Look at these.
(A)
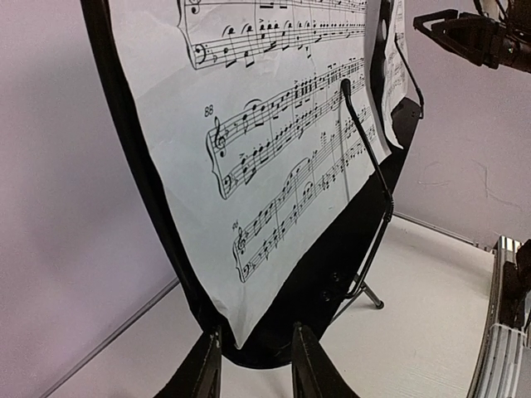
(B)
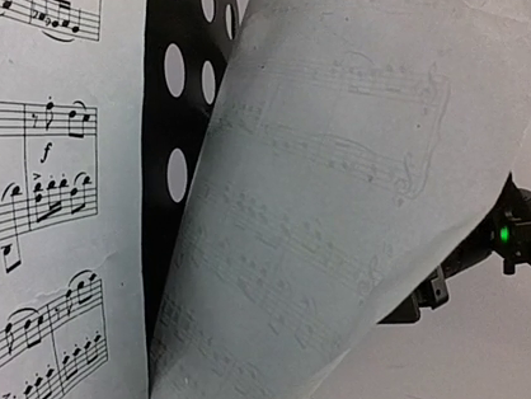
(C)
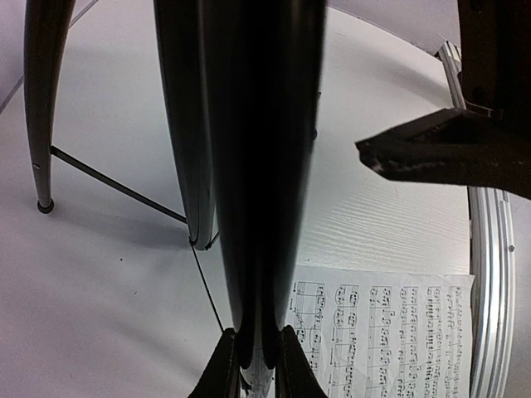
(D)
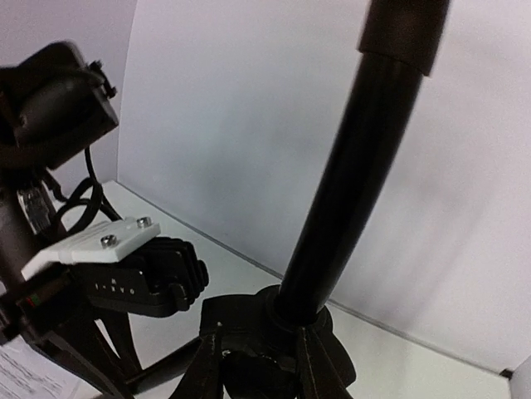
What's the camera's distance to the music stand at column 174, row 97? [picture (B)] Approximately 15.3 cm.
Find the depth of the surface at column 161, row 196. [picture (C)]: Approximately 27.7 cm.
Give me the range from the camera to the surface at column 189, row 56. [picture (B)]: Approximately 16.6 cm.
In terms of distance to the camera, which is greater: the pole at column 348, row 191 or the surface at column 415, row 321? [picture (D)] The surface at column 415, row 321.
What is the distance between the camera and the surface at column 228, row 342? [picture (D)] Approximately 9.3 cm.
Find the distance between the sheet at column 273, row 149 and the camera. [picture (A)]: Approximately 11.2 cm.
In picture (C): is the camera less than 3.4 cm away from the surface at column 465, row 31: No.
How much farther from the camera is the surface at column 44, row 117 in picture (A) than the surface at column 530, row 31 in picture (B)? 27.1 cm.
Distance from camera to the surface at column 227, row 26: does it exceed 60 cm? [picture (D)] No.
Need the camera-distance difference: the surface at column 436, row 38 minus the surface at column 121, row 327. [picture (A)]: Approximately -29.7 cm.
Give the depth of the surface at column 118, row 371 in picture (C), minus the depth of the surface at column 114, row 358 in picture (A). -30.0 cm.
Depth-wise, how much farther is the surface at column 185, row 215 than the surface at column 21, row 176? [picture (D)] Approximately 52.9 cm.
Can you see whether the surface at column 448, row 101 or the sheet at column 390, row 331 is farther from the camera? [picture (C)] The surface at column 448, row 101.
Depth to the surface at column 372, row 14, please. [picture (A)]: Approximately 17.9 cm.
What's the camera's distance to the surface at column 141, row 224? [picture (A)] Approximately 57.0 cm.
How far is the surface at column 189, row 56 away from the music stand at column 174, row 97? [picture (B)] Approximately 2.4 cm.
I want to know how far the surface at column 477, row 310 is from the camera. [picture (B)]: Approximately 55.4 cm.
